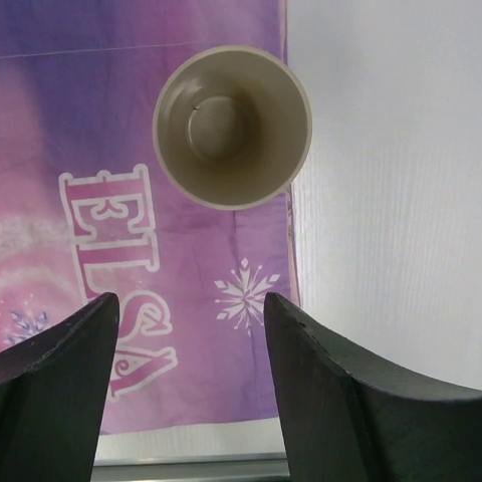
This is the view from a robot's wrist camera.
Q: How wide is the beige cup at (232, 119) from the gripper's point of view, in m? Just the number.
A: 0.087
